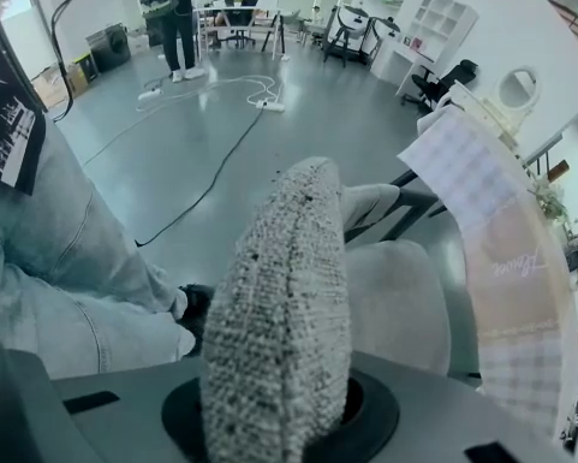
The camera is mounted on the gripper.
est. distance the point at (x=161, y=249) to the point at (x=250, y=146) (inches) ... 33.4
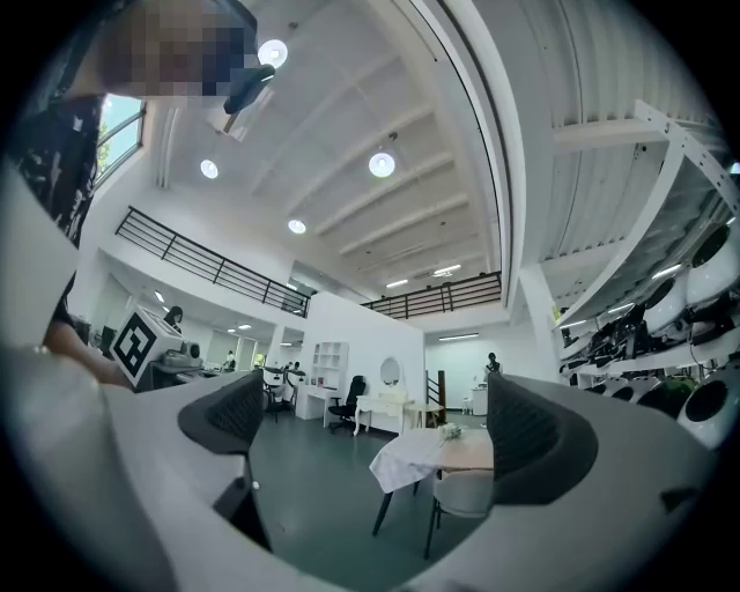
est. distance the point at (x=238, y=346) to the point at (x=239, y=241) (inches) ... 226.2
